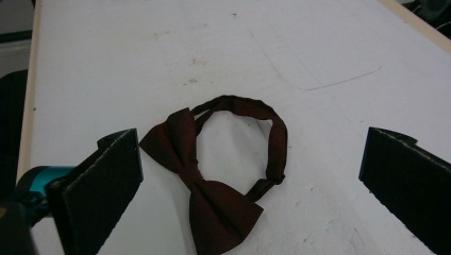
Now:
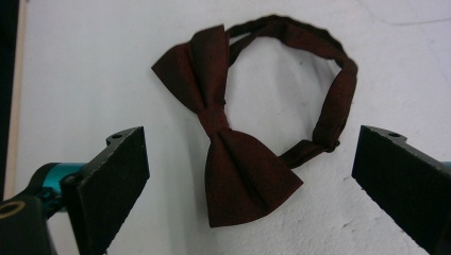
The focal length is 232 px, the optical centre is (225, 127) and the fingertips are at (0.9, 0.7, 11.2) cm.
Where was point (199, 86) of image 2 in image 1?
[176, 152]
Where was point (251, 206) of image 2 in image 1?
[228, 236]
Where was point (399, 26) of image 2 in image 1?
[310, 90]
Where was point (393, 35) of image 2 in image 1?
[307, 97]
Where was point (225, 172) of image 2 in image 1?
[205, 212]
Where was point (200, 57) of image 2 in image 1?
[175, 132]
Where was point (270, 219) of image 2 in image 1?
[246, 246]
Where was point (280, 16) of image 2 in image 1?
[228, 95]
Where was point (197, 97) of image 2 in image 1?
[176, 160]
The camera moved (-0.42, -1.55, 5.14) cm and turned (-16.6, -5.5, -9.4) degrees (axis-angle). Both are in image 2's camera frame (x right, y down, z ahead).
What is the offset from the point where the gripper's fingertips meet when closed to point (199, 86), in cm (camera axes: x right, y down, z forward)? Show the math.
In image 1: (176, 152)
Lens distortion: small
With the camera's turn undone = (176, 152) rotated by (16.6, 5.5, 9.4) degrees = (200, 78)
Parallax in y = 78 − 86 = -8 px, too small to triangulate
Depth by eye ≈ 15.1 cm
Right of the camera = (x − centre x) × depth ÷ focal length = (199 − 225) × 15.1 ÷ 232 = -1.7 cm
Down from the camera = (y − centre y) × depth ÷ focal length = (86 − 127) × 15.1 ÷ 232 = -2.7 cm
Offset = (right, down, depth) − fingertips = (-1.7, -2.7, 15.1) − (0.9, 0.7, 11.2) = (-2.6, -3.4, 3.9) cm
Between the fingers? no
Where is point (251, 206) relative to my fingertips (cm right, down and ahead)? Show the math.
In image 1: (228, 236)
Lens distortion: small
With the camera's turn undone = (228, 236) rotated by (16.6, 5.5, 9.4) degrees = (238, 163)
Parallax in y = 163 − 206 = -43 px
Pixels from centre = 163 − 127 = 36 px
Depth = (focal length × move down − pixels from centre × move ahead) ÷ parallax = (232 × (-1.55) − 36 × 5.14) ÷ (-43) = (-359.6 − 185.04) ÷ (-43) = -544.64 ÷ (-43) = 12.7 cm
Right of the camera = (x − centre x) × depth ÷ focal length = (251 − 225) × 12.7 ÷ 232 = 1.4 cm
Down from the camera = (y − centre y) × depth ÷ focal length = (206 − 127) × 12.7 ÷ 232 = 4.3 cm
Offset = (right, down, depth) − fingertips = (1.4, 4.3, 12.7) − (0.9, 0.7, 11.2) = (0.5, 3.6, 1.5) cm
Between the fingers? no
